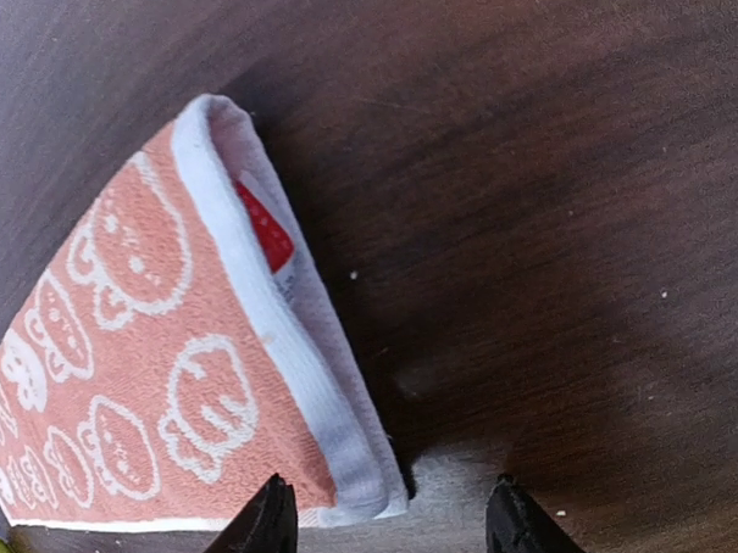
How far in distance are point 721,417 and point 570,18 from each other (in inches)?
4.10

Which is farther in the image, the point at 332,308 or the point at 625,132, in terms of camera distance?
the point at 332,308

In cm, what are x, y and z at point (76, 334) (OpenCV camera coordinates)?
(-12.0, 2.4, 14.0)

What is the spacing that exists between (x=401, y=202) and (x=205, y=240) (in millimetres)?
49

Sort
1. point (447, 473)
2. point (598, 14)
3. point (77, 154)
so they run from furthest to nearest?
1. point (77, 154)
2. point (447, 473)
3. point (598, 14)

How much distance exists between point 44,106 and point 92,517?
8.96 inches

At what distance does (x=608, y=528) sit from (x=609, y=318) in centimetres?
6.1

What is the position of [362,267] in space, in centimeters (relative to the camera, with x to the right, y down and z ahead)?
(-0.1, -0.2, 10.2)

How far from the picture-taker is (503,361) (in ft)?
0.302

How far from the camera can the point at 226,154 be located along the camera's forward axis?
0.096m

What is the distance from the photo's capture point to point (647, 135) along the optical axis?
74mm

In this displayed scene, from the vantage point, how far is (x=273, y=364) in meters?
0.096

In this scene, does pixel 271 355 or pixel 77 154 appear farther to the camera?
pixel 77 154

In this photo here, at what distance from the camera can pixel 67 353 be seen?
0.481 feet

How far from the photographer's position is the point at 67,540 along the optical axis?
0.228 m

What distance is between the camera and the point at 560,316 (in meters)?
0.086

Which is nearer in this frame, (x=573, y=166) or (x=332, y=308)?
(x=573, y=166)

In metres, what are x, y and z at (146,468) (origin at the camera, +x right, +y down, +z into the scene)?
(-0.089, 0.076, 0.136)

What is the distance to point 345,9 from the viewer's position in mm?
96

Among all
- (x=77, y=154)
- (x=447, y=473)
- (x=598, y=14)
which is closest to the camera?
(x=598, y=14)

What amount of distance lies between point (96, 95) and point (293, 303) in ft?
0.444

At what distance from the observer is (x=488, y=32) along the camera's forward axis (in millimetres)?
84
